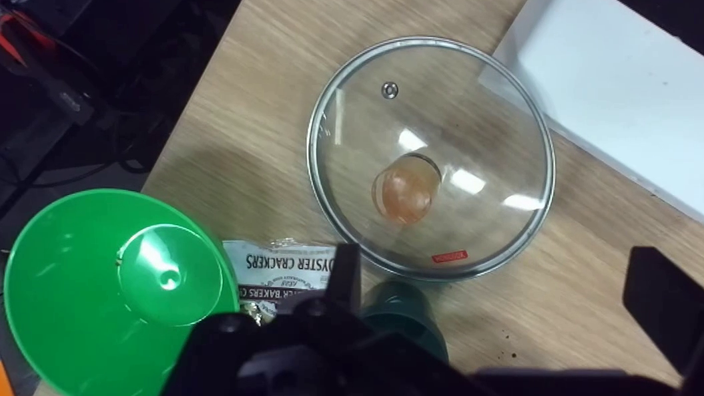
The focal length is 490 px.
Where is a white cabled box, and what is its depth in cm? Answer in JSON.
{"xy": [646, 101], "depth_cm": 29.8}
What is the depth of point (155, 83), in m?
0.415
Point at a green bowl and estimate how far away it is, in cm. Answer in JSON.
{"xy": [79, 300], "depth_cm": 35.6}
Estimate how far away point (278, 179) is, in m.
0.377
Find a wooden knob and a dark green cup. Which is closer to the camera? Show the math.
Wooden knob: at (408, 190), depth ~ 28.7 cm
Dark green cup: at (400, 302), depth ~ 33.1 cm
Compare the depths: 28.7 < 33.1
Answer: wooden knob
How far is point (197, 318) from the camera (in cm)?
39.3
